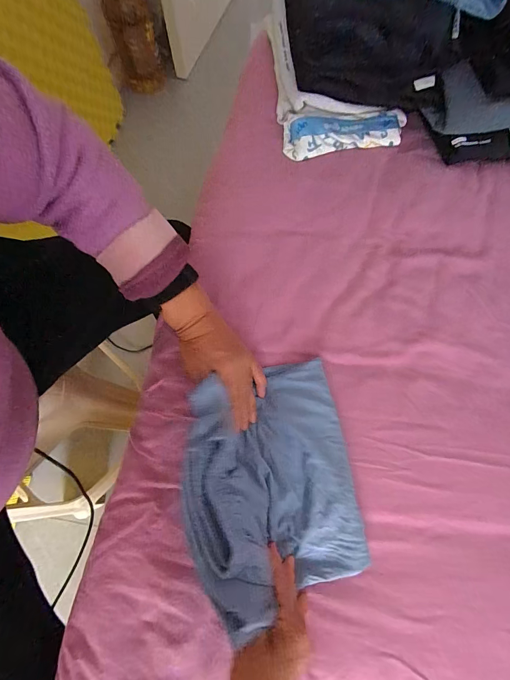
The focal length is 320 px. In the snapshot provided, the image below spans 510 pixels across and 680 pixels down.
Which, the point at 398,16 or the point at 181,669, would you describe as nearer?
the point at 181,669

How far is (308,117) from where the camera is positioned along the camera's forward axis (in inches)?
20.58

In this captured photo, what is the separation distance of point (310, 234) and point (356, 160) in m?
0.16

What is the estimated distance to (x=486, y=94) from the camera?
1.637 feet

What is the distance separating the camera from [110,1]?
107.5 centimetres

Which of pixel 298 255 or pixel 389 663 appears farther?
pixel 298 255

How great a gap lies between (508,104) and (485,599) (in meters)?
0.68

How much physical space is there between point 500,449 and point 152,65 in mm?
1717

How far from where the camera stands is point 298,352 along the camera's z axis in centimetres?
44.9

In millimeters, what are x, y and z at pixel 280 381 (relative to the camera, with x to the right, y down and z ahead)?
(34, 55, 429)

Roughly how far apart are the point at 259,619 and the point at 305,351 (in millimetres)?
288

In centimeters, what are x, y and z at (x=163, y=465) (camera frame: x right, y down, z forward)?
(-11.3, 15.5, 40.2)

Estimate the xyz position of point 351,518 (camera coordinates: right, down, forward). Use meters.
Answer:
(0.110, 0.203, 0.370)

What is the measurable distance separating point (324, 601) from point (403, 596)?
0.09 metres

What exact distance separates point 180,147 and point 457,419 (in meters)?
1.50

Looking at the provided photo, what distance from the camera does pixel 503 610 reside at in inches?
14.24

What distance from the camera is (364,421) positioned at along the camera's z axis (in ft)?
1.38

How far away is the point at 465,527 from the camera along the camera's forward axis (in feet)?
1.28

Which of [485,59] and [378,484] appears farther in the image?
[485,59]

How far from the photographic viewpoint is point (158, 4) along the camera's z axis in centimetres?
111.1

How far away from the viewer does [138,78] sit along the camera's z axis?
1.36 meters
